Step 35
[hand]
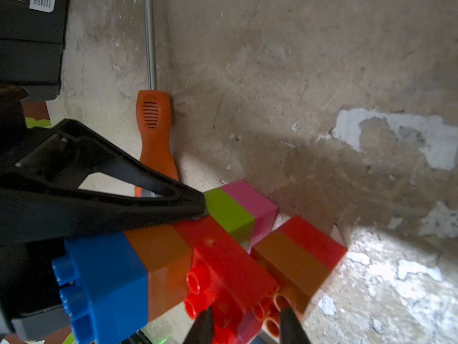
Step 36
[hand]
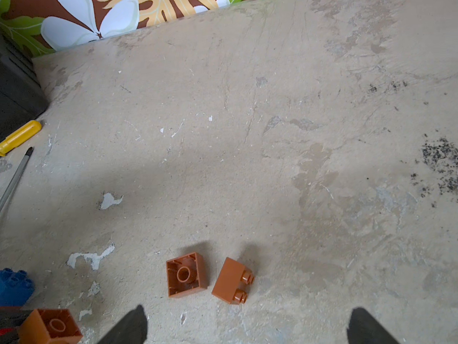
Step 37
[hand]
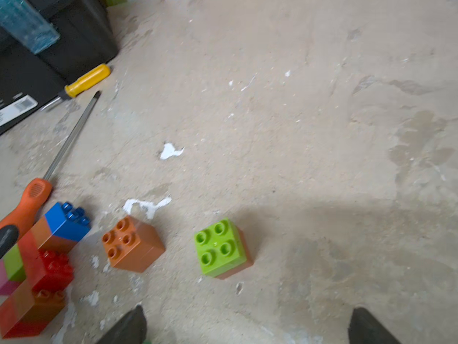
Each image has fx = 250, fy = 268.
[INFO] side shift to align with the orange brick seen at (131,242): Left by 10 cm
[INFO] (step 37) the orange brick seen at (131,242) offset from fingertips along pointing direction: 10 cm
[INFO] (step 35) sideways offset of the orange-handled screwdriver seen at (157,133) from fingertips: Left by 7 cm
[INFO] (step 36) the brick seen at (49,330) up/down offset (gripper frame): Down by 10 cm
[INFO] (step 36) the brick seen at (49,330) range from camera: 20 cm
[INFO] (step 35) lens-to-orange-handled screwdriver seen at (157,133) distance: 18 cm
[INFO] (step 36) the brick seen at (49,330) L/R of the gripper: Left
